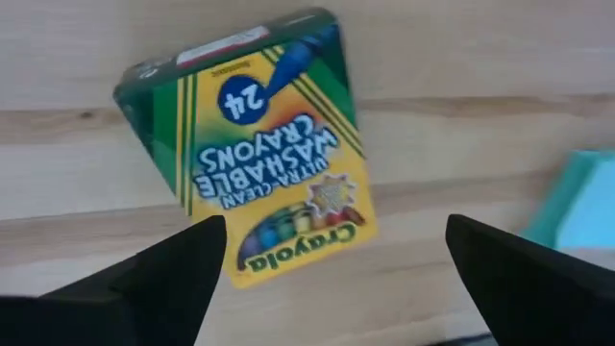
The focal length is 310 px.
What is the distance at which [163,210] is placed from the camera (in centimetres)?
14.4

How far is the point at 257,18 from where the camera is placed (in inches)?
4.33

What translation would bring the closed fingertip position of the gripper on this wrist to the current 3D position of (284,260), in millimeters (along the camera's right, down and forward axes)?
(-21, 19, 31)

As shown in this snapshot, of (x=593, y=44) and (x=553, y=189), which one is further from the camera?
(x=553, y=189)

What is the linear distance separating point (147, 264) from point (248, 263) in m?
0.069

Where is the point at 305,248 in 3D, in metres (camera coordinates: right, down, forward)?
(-0.002, 0.032, 0.140)

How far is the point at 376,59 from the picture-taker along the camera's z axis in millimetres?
128

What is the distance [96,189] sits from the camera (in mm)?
131

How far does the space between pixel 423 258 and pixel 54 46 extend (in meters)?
0.216

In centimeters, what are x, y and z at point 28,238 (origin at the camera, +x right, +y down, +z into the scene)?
(-12.4, 2.8, 13.6)

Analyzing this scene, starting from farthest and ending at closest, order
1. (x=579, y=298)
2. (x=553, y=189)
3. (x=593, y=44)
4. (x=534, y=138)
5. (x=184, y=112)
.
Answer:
(x=553, y=189)
(x=534, y=138)
(x=593, y=44)
(x=184, y=112)
(x=579, y=298)

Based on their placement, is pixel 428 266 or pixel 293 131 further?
pixel 428 266

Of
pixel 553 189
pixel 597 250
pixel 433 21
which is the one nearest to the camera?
pixel 433 21

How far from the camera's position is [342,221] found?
0.137 metres

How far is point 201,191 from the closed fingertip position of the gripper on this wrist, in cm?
5.0

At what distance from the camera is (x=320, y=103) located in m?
0.104

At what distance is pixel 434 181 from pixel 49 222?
187 mm

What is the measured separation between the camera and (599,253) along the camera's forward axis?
0.261 m

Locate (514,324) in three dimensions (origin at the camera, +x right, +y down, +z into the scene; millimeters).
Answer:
(51, 37, 77)

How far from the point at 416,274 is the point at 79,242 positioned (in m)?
0.200

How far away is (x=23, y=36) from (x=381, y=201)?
0.160 meters

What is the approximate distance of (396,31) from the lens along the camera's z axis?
0.123 m

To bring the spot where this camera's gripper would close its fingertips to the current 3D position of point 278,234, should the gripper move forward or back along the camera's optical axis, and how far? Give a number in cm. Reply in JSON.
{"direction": "forward", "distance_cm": 2.2}

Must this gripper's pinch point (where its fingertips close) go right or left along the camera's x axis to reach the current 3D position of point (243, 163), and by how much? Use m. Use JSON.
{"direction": "left", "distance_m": 0.033}

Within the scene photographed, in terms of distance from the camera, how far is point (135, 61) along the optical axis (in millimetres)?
109

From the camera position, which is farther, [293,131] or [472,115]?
[472,115]
